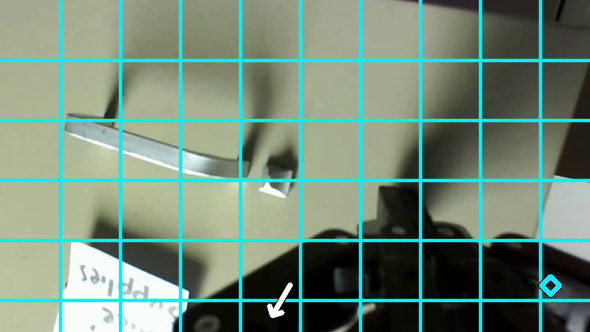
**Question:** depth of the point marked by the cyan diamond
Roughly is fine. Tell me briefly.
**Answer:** Maybe 10 centimeters.

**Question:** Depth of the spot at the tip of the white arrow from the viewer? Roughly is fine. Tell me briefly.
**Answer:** Around 9 centimeters.

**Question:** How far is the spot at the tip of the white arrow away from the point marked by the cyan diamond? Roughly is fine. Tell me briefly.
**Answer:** They're about 7 centimeters apart.

